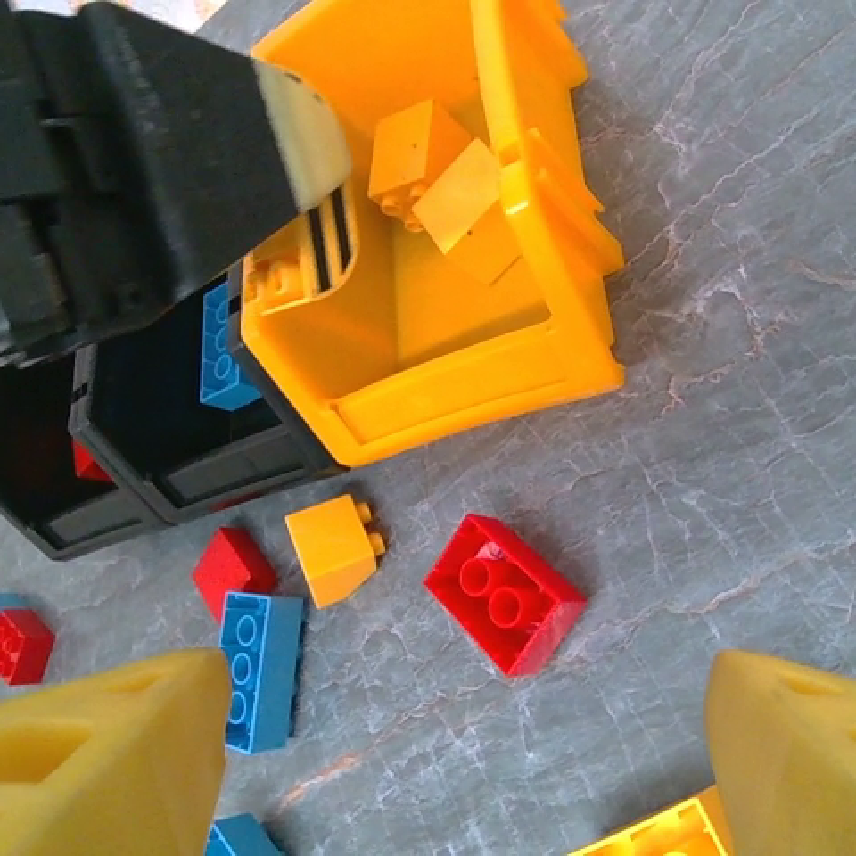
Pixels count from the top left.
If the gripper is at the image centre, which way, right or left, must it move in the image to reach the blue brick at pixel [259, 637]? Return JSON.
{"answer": "left"}

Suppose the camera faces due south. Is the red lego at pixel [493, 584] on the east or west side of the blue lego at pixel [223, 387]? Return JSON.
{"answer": "west"}

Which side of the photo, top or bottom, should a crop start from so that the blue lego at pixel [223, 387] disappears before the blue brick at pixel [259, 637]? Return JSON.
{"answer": "top"}

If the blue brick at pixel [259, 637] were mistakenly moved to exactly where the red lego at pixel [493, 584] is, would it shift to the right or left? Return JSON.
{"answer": "right"}

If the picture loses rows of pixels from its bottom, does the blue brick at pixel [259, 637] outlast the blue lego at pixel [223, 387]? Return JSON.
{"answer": "no"}

